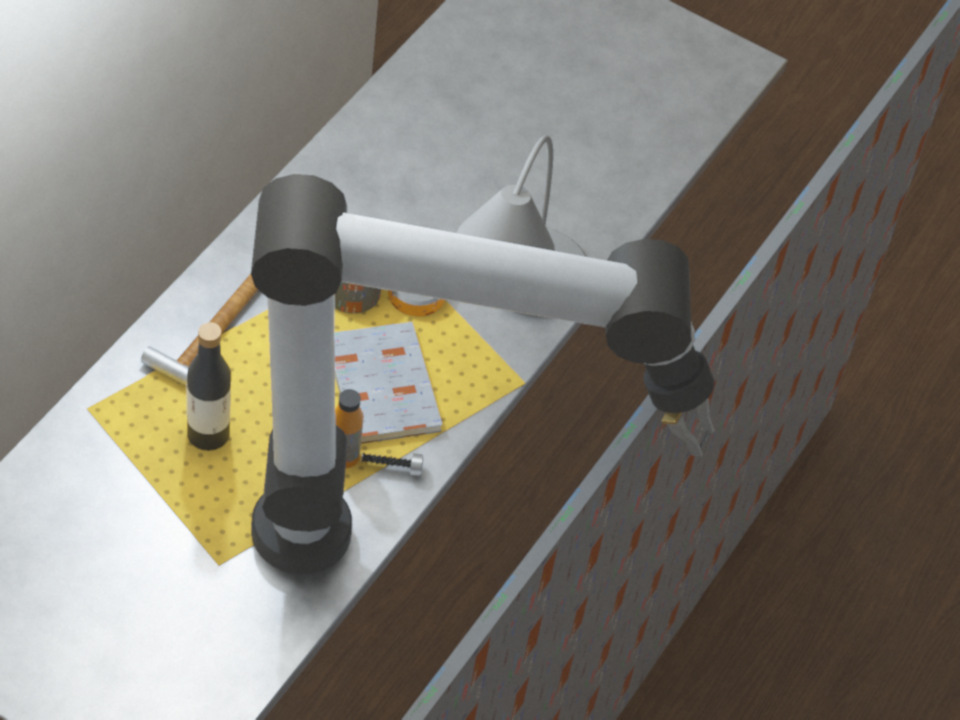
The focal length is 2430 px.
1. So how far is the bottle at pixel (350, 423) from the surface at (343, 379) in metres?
Roughly 0.16 m.
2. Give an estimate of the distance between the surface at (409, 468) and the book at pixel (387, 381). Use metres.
Roughly 0.15 m.
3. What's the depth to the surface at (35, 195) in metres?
Roughly 3.63 m.
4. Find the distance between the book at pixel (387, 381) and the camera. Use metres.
Roughly 3.46 m.
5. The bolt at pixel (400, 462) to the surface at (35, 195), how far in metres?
Roughly 0.73 m.
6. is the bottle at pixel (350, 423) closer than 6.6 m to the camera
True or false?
True.
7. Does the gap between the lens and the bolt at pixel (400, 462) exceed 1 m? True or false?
True.
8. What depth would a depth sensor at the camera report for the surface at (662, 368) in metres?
Roughly 2.99 m.
